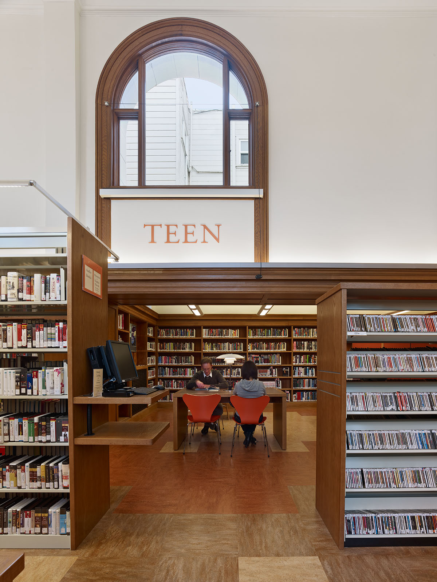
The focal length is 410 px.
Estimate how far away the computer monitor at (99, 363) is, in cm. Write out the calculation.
Edge pixels: (94, 346), (108, 388)
Physical size ~ 38.1 cm
Size in pixels = sqrt((108 - 94)**2 + (388 - 346)**2) = 44 px
Distance from the camera = focal length * physical size / size in pixels = 410 * 38.1 / 44 = 355.0 cm
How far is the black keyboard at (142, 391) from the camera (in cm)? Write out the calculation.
Edge pixels: (133, 389), (156, 389)
Physical size ~ 19.2 cm
Size in pixels = 156 - 133 = 23 px
Distance from the camera = focal length * physical size / size in pixels = 410 * 19.2 / 23 = 342.3 cm
